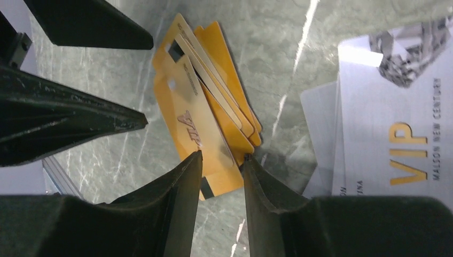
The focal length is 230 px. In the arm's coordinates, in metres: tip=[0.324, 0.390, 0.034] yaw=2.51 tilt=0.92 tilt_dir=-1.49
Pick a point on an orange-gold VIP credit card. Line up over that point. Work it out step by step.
Orange-gold VIP credit card: pixel (189, 118)
Where the gripper would land: (233, 152)
Offset right in the picture ≈ -0.042 m
Offset up in the picture ≈ 0.019 m
Picture right, in the arm's axes = (cos(yaw), sin(yaw)) = (cos(2.51), sin(2.51)) = (-0.807, 0.590)
Picture up, in the arm's axes = (-sin(yaw), cos(yaw)) = (-0.590, -0.807)
Move = offset right · picture right + offset up · picture up = -0.042 · (-0.807, 0.590) + 0.019 · (-0.590, -0.807) = (0.023, -0.040) m
Target = tip + move = (0.324, 0.390) + (0.023, -0.040) = (0.347, 0.350) m
Length of the move = √(0.023² + (-0.040)²) = 0.046 m
Lined up before the move (within 0.02 m)? 0.046 ≥ 0.02, so no
